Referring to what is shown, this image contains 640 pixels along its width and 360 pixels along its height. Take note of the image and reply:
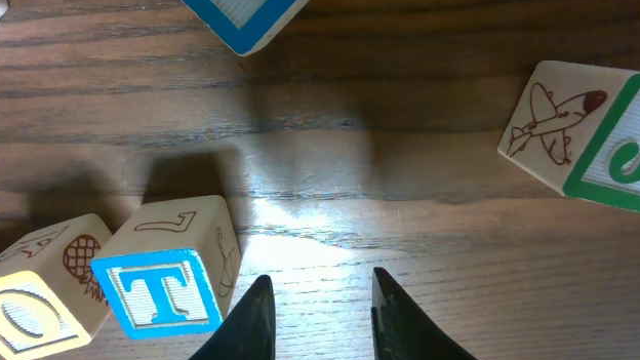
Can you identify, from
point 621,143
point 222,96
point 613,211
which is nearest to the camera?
point 621,143

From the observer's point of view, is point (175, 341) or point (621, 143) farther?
point (175, 341)

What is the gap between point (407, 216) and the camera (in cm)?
11.8

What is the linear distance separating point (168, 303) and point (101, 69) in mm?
70

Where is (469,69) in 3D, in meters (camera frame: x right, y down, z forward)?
(0.044, -0.033, 0.098)

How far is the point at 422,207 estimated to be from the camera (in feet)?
0.382

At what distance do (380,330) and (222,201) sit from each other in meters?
0.063

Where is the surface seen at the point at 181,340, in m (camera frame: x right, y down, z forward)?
(-0.059, 0.068, 0.139)

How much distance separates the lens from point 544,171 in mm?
87

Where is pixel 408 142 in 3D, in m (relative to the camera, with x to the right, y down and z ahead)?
(0.028, -0.012, 0.106)

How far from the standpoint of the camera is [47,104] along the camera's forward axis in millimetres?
98

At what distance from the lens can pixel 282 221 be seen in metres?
0.117

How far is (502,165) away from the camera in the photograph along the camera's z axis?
11.1cm

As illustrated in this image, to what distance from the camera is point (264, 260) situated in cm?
12.3

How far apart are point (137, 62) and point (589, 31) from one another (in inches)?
5.08

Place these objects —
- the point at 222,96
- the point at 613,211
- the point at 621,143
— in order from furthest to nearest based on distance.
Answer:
the point at 613,211
the point at 222,96
the point at 621,143

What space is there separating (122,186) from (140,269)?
0.036m

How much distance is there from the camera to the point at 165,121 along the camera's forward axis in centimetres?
10.1

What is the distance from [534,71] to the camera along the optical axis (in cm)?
9.8

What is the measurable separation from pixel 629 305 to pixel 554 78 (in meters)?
0.113

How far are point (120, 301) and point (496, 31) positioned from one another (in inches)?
5.12

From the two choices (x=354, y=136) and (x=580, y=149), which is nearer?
(x=580, y=149)

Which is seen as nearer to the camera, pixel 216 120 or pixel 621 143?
pixel 621 143
